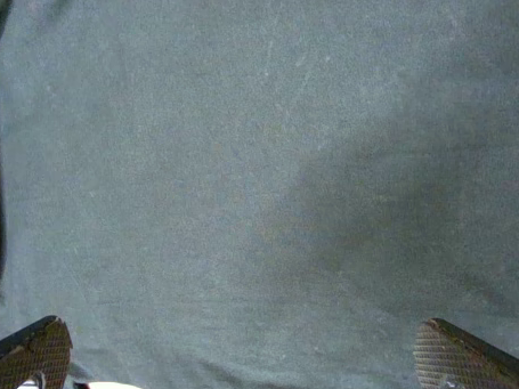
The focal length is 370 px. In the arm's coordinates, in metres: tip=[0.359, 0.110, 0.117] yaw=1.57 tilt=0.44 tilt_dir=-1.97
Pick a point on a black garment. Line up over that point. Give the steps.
Black garment: pixel (259, 178)
Going straight down, the gripper lands at: (333, 210)
Gap right in the picture ≈ -0.045 m
Gap up in the picture ≈ 0.014 m
Picture right, in the arm's axes = (cos(yaw), sin(yaw)) = (cos(1.57), sin(1.57)) = (0.001, 1.000)
Picture up, in the arm's axes = (-sin(yaw), cos(yaw)) = (-1.000, 0.001)
Move = gap right × picture right + gap up × picture up = -0.045 × (0.001, 1.000) + 0.014 × (-1.000, 0.001) = (-0.014, -0.045) m
Goal = tip + move = (0.359, 0.110) + (-0.014, -0.045) = (0.345, 0.065) m
Length of the move = √((-0.014)² + (-0.045)²) = 0.047 m
Lined up before moving (within 0.02 m)? 0.047 ≥ 0.02, so no
